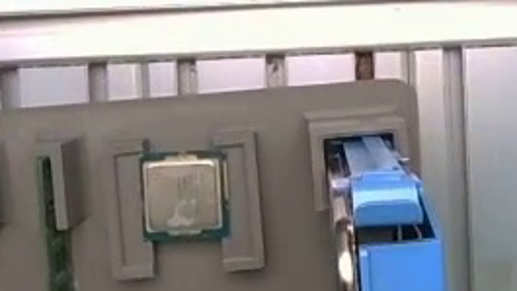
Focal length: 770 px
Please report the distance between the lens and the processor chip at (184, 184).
Maybe 324 mm.
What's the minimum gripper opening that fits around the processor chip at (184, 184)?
35 mm
